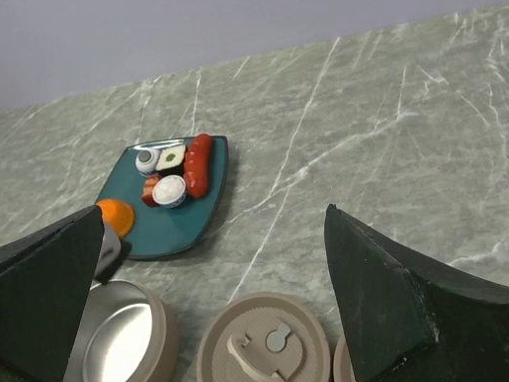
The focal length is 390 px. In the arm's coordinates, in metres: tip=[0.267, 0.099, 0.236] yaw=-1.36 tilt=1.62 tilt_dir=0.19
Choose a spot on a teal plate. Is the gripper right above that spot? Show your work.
Teal plate: at (163, 232)
Where the gripper would land: (325, 370)
Offset right in the image ≈ -0.165 m
Offset up in the image ≈ 0.169 m
Image right, in the arm's axes = (cos(yaw), sin(yaw)) = (cos(-1.36), sin(-1.36)) = (0.209, -0.978)
Image up, in the arm's axes = (-sin(yaw), cos(yaw)) = (0.978, 0.209)
Move = offset right * image right + offset up * image up = -0.165 * (0.209, -0.978) + 0.169 * (0.978, 0.209) = (0.131, 0.197) m
Goal = tip + move = (0.267, 0.099) + (0.131, 0.197) = (0.398, 0.296) m
Length of the move = sqrt(0.131^2 + 0.197^2) = 0.237 m
Lined up (within 0.02 m)? 0.237 >= 0.02, so no
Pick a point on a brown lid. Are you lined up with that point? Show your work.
Brown lid: at (264, 348)
Where the gripper would land: (325, 370)
Offset right in the image ≈ -0.048 m
Offset up in the image ≈ 0.023 m
Image right, in the arm's axes = (cos(yaw), sin(yaw)) = (cos(-1.36), sin(-1.36)) = (0.209, -0.978)
Image up, in the arm's axes = (-sin(yaw), cos(yaw)) = (0.978, 0.209)
Move = offset right * image right + offset up * image up = -0.048 * (0.209, -0.978) + 0.023 * (0.978, 0.209) = (0.012, 0.052) m
Goal = tip + move = (0.267, 0.099) + (0.012, 0.052) = (0.279, 0.151) m
Length of the move = sqrt(0.012^2 + 0.052^2) = 0.053 m
Lined up (within 0.02 m)? 0.053 >= 0.02, so no
